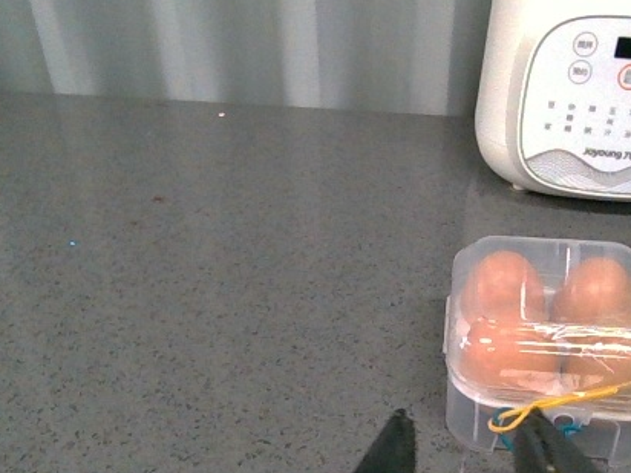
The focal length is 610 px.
- State the distance between the gripper fingertips and the box at (559,332).
- around 16.9 cm
